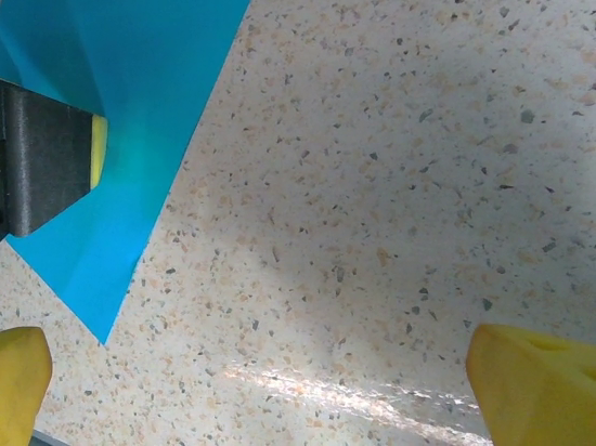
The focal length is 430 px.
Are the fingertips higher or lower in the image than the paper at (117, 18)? lower
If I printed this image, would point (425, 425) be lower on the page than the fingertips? yes
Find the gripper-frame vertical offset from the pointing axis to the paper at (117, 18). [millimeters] 55mm up
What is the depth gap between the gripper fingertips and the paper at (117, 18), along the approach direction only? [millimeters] about 169mm
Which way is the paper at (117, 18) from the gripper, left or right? left
